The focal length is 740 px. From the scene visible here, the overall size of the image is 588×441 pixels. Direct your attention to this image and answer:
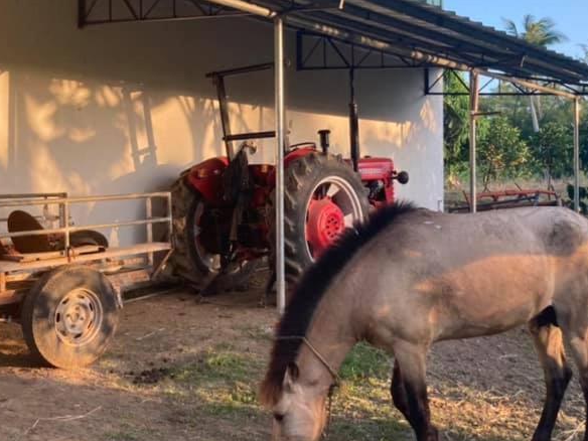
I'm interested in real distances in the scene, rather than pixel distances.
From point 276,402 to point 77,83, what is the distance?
5.23 metres

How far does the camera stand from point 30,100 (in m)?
7.21

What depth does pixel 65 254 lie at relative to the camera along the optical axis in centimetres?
534

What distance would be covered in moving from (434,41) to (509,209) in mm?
5509

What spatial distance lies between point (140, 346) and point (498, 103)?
37595mm

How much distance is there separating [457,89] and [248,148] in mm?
12826

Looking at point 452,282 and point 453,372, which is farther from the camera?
point 453,372

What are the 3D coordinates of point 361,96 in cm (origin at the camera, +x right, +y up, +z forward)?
(115, 212, 1249)

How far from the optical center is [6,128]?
23.0 ft

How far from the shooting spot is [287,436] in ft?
11.4

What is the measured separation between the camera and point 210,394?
4.88 m

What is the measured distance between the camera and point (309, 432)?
3.49 metres

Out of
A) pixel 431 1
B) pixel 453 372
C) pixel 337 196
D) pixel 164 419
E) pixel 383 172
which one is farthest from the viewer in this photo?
pixel 431 1

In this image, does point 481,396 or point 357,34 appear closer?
point 481,396

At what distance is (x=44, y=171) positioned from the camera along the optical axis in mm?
7394

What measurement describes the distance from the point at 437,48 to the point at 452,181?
15698 mm

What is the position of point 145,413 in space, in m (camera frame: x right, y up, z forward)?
(-0.90, -1.17, 4.49)

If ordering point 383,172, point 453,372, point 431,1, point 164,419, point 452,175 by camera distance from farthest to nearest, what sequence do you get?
point 452,175 > point 431,1 > point 383,172 > point 453,372 > point 164,419

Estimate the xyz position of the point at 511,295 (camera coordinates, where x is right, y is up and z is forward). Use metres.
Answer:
(1.13, -0.39, 3.84)

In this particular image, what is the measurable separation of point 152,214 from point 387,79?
20.4ft

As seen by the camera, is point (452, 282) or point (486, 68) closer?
point (452, 282)

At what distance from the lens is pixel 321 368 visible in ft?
11.6

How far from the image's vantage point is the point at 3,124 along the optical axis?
22.9 ft
